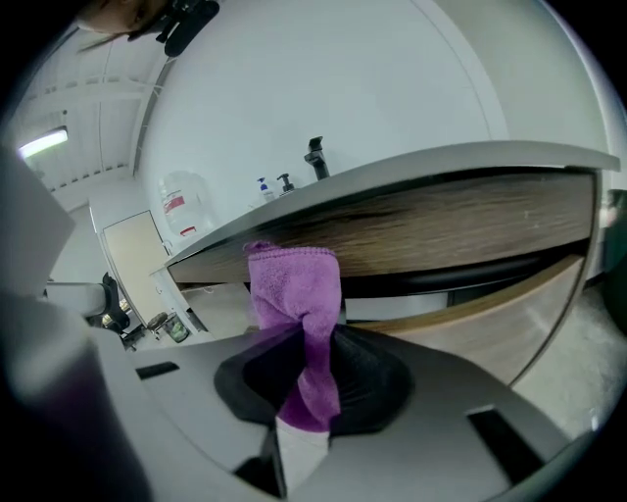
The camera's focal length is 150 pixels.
Locate the cloth and estimate the distance from the camera (millimeters). 296,290, 96 mm
